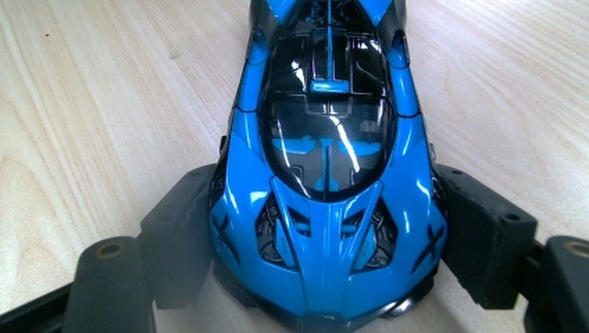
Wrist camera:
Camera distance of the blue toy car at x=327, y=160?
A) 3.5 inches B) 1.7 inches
A)
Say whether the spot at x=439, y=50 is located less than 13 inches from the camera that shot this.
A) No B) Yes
B)
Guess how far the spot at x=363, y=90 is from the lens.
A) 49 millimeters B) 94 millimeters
B)
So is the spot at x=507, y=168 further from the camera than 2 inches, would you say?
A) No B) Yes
B)
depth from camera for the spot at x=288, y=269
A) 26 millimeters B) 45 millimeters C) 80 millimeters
C)
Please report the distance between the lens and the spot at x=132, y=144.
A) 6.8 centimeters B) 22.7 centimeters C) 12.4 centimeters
C)
